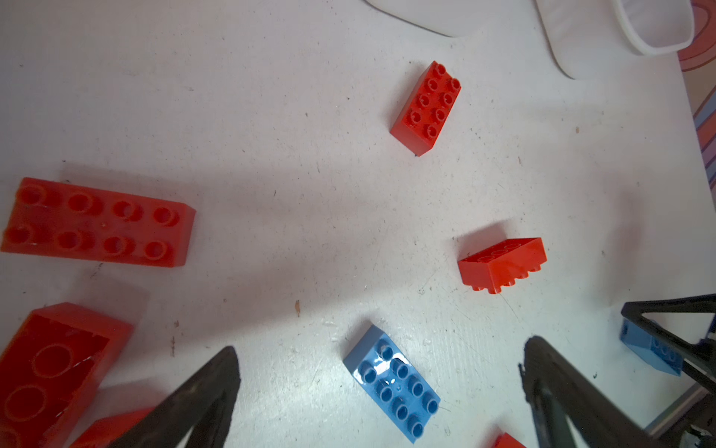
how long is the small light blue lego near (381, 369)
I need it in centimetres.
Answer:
6.6 cm
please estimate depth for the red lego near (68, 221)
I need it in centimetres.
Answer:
11.5 cm
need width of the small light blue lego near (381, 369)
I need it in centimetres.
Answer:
3.1 cm
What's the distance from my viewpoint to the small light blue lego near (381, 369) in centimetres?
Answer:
16.0 cm
